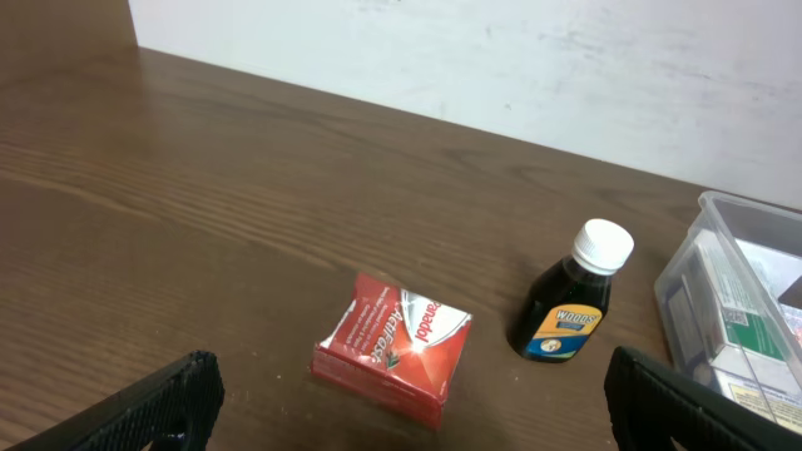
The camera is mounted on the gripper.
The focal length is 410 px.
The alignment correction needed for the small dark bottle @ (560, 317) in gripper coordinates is 10.3 cm to the right and 9.8 cm down.
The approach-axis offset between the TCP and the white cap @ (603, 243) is 13.5 cm.
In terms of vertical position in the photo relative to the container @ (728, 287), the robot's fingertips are further down.
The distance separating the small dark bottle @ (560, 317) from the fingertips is 20.1 cm.
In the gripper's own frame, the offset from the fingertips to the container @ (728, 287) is 24.1 cm to the right, 10.0 cm down and 17.8 cm forward.
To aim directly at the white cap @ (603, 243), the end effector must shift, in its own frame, down.
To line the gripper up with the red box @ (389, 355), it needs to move 0.8 cm to the left.
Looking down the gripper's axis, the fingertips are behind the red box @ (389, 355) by 11.3 cm.
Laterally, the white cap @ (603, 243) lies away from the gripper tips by 11.5 cm to the right.
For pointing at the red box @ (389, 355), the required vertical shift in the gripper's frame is down.
